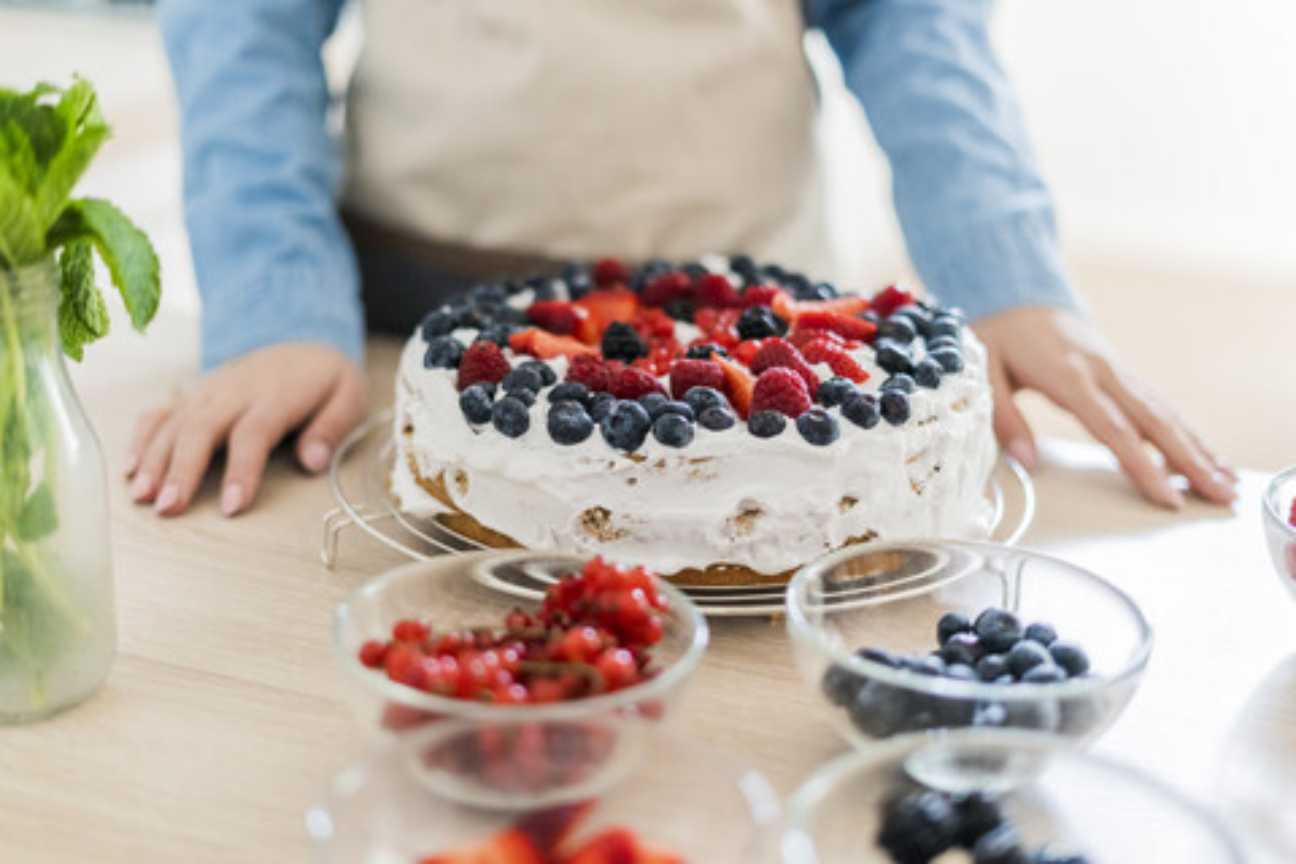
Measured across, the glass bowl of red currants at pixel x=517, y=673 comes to 12 centimetres.
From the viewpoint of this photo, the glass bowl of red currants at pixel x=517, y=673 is 84 centimetres away.
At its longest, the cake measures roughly 26 centimetres.
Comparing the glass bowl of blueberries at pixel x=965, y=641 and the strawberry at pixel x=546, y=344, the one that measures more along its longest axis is the glass bowl of blueberries.
